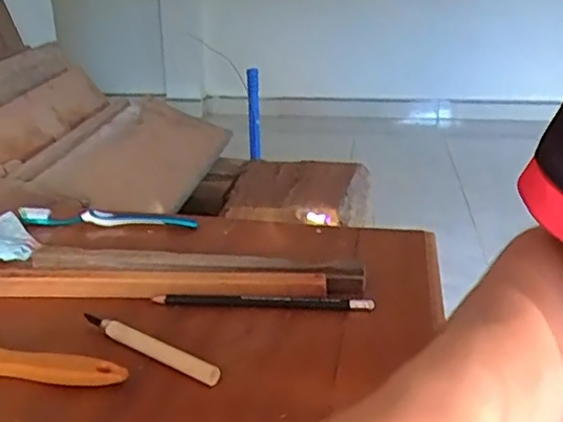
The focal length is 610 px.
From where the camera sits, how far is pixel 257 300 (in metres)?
0.491

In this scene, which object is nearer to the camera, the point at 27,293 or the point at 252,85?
the point at 27,293

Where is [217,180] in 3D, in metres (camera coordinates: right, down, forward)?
(-0.161, -0.077, 1.543)

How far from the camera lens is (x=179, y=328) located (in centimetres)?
46.9

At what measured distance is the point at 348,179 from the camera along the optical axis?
1.471m

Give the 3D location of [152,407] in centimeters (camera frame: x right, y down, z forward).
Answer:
(-8.1, 12.4, 38.4)

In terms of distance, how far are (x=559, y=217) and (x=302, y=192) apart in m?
1.098

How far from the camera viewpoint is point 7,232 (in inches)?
23.82

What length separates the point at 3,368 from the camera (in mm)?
408

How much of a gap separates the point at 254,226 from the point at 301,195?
762 millimetres

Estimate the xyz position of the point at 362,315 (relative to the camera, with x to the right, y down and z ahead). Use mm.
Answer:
(62, 81, 475)

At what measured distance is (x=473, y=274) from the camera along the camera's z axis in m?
2.309

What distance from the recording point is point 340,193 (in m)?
1.436

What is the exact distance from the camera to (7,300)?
1.668 ft

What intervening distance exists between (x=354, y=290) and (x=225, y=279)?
105mm

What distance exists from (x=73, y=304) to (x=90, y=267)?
0.111 ft

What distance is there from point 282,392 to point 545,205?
196 millimetres

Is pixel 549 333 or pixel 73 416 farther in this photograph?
pixel 73 416

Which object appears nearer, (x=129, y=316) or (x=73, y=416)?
(x=73, y=416)

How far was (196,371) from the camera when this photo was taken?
0.410m

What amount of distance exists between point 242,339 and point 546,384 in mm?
237

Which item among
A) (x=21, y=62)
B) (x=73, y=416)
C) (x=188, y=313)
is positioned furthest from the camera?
(x=21, y=62)

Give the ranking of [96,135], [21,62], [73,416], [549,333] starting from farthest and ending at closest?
[21,62], [96,135], [73,416], [549,333]
